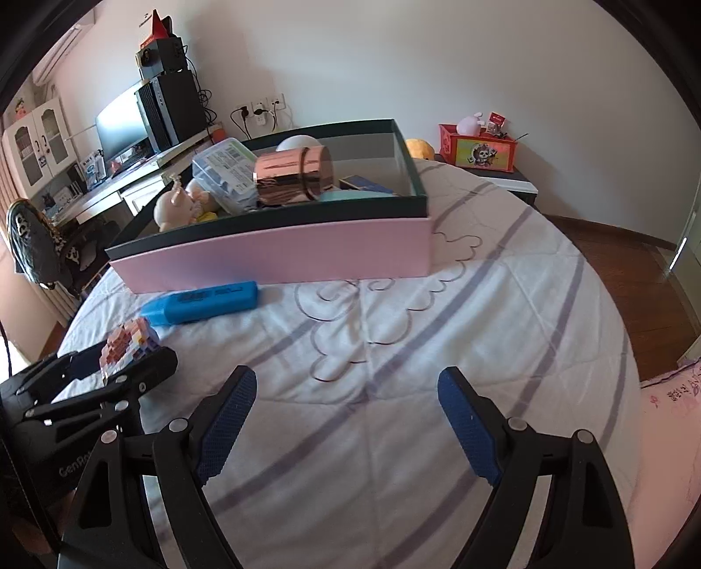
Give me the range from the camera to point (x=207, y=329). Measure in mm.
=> From where the picture was taken, point (x=207, y=329) is about 167 millimeters away.
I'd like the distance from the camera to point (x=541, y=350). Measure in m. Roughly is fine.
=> Point (x=541, y=350) lies at roughly 0.12 meters from the camera.
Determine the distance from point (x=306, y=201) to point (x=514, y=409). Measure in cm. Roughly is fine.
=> A string stretched from point (x=306, y=201) to point (x=514, y=409) would measure 19 centimeters.
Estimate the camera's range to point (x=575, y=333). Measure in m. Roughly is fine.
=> From the viewpoint of this photo, point (x=575, y=333) is 0.12 meters away.
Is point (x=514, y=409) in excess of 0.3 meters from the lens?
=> no
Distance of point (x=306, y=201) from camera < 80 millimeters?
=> no
